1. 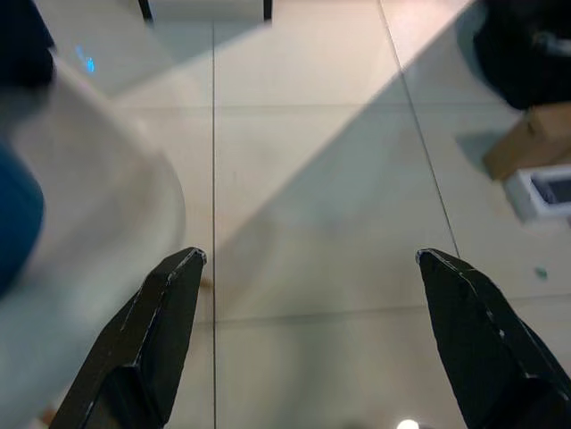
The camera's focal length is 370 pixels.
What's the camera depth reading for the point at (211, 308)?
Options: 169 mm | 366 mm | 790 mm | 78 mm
790 mm
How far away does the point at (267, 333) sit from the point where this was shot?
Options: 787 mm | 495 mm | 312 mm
787 mm
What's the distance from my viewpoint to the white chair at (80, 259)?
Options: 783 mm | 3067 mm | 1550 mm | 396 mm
396 mm
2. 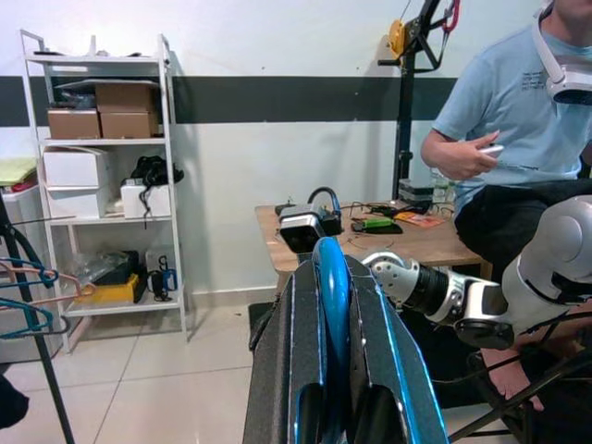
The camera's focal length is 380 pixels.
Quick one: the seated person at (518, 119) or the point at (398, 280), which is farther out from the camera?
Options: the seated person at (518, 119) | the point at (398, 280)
the seated person at (518, 119)
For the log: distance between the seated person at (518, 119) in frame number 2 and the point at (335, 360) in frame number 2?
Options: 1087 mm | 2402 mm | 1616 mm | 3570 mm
1087 mm
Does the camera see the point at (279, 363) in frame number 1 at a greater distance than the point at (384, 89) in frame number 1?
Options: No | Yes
No
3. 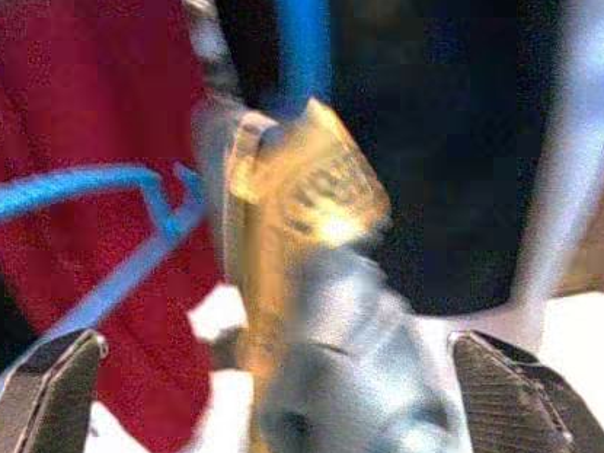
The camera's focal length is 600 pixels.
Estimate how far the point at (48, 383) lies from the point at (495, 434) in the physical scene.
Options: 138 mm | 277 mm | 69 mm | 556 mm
69 mm
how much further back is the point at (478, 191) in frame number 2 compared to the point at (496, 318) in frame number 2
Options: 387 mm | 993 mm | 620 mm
620 mm
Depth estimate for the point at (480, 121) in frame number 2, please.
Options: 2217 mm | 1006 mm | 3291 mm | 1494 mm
1006 mm
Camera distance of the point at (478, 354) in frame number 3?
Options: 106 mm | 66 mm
106 mm
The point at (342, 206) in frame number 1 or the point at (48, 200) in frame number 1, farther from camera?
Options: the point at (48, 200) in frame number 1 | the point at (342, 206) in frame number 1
the point at (342, 206) in frame number 1
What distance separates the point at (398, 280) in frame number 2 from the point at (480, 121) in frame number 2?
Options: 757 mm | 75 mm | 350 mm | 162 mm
757 mm
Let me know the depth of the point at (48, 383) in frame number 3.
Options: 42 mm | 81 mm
81 mm
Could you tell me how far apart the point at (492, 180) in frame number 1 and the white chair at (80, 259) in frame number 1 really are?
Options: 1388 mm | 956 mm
956 mm
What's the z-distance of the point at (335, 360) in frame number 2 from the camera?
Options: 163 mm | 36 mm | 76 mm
76 mm
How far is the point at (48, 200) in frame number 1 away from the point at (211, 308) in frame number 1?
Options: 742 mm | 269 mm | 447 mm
447 mm
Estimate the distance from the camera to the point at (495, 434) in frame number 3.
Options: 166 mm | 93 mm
93 mm
